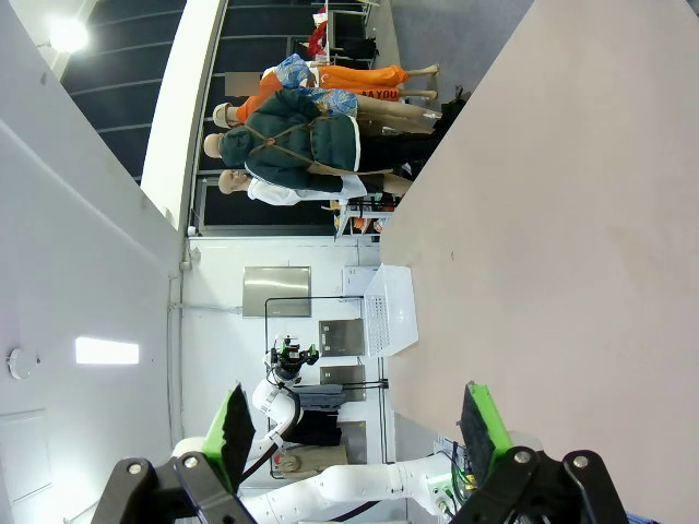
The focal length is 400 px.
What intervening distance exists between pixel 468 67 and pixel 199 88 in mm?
3258

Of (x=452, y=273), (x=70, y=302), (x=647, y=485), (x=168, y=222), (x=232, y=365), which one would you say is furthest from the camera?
(x=232, y=365)

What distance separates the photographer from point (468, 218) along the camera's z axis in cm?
65.8

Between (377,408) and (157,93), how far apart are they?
4.408 m

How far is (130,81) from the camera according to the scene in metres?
3.863

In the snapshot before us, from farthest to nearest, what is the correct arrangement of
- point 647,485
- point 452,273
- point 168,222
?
point 168,222 → point 452,273 → point 647,485

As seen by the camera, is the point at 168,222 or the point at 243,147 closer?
the point at 243,147

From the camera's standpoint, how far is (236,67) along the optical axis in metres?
4.734

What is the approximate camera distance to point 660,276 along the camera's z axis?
0.264m

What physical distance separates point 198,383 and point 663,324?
4288mm

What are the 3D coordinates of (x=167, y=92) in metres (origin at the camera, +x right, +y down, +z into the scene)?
(-2.199, -2.206, 4.005)

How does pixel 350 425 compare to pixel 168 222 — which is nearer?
pixel 168 222

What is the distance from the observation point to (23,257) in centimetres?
146.2

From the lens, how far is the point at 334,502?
0.923m

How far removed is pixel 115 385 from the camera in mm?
2473

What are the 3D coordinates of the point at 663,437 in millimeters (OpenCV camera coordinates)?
(268, 138, 243)

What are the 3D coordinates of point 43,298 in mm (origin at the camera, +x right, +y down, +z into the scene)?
(-1644, 114, 1648)

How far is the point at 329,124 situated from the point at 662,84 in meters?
2.027

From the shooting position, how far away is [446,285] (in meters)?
0.769

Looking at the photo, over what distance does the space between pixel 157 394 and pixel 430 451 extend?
2.537m

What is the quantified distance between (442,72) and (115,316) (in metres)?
3.097

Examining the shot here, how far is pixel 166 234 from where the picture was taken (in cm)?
369.2

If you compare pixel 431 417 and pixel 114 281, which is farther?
pixel 114 281
